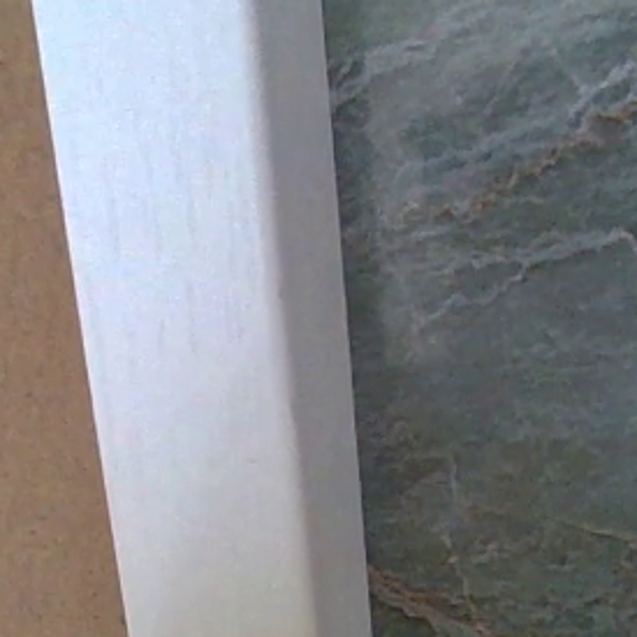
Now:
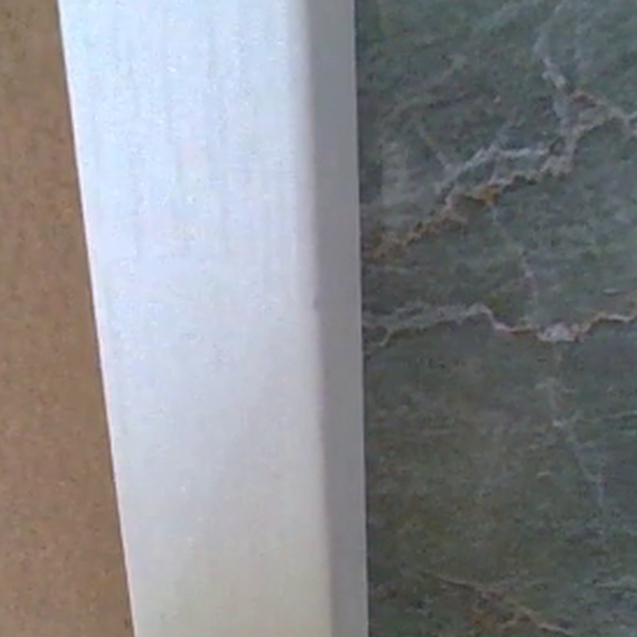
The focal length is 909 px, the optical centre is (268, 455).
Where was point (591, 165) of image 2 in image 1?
out of view
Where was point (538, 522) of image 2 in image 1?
out of view
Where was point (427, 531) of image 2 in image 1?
[569, 478]
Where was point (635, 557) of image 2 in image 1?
out of view
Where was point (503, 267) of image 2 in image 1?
out of view
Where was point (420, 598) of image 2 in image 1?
[563, 553]
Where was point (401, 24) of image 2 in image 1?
out of view
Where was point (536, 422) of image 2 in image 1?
out of view
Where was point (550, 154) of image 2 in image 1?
out of view
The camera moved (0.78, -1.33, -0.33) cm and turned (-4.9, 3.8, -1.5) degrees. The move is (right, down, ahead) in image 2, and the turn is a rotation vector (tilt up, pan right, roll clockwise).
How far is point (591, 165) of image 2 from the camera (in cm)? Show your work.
Match in image 1: out of view, so can't triangulate
Depth by eye ≈ 8.4 cm
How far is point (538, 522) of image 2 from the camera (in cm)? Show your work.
Match in image 1: out of view, so can't triangulate
Depth by eye ≈ 9.7 cm
